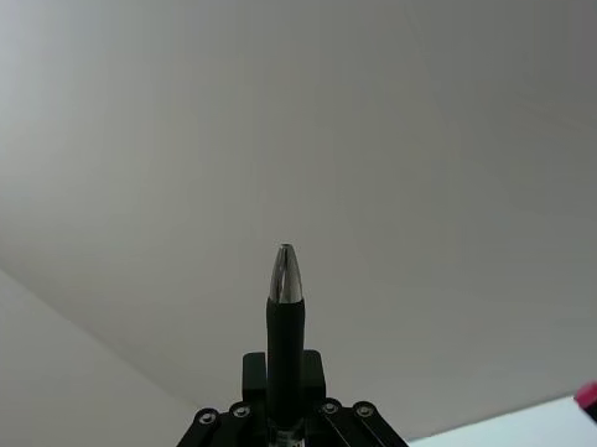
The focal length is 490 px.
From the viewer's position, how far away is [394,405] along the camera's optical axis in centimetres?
57.5

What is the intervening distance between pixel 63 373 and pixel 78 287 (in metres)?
0.143

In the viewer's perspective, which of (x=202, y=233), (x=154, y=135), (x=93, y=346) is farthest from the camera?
(x=93, y=346)

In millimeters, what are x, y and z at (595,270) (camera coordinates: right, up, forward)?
(210, -33, 357)

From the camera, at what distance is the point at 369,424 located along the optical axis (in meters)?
0.136

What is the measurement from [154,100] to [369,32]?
18.8cm

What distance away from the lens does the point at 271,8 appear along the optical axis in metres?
0.305

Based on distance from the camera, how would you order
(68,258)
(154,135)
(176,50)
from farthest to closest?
(68,258) > (154,135) > (176,50)

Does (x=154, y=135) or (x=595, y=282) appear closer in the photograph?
(x=595, y=282)

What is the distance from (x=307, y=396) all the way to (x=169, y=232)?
38.3 centimetres

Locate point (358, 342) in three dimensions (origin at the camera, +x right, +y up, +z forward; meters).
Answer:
(0.062, -0.125, 0.518)

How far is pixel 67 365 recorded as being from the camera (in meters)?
0.713

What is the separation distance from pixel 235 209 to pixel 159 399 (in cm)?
45.7

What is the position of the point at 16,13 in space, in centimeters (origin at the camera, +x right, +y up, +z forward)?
(-23.0, 17.2, 38.0)

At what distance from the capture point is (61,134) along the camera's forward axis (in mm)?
464

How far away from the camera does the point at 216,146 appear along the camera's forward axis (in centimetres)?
40.3

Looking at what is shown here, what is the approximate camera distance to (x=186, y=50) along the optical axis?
0.348 meters

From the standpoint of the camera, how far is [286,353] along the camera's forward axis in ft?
0.483

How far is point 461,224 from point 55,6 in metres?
0.352

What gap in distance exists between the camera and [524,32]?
26.8 cm

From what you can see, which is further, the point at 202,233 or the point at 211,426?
the point at 202,233

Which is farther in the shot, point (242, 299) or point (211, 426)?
point (242, 299)

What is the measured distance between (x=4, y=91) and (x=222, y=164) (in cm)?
23.6
